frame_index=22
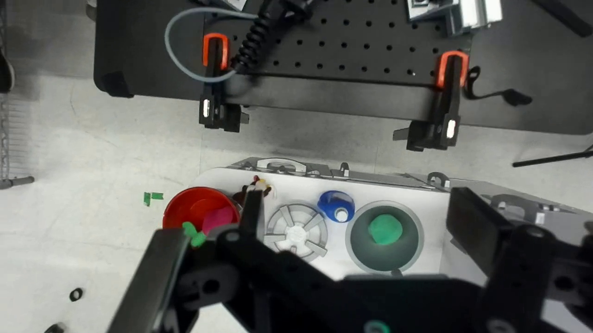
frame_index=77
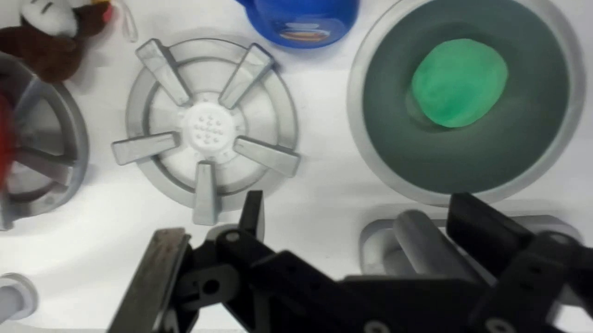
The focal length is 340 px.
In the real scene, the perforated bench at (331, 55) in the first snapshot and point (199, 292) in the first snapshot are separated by 0.334 m, point to point.
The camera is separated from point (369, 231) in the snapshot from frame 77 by 0.279 m.
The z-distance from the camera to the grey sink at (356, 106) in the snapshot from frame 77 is 0.261 m.
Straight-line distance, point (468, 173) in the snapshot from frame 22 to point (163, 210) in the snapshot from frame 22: 1.084 m.
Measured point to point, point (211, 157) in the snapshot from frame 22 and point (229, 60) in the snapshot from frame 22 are 0.846 m apart.
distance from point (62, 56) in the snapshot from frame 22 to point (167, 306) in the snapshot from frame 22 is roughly 1.447 m
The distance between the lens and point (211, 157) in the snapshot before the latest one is 1.212 m.
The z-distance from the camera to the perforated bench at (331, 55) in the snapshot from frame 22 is 0.392 m.
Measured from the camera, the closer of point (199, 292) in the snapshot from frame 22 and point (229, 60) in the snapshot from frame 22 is point (199, 292) in the snapshot from frame 22.
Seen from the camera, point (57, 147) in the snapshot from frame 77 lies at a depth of 0.287 m.
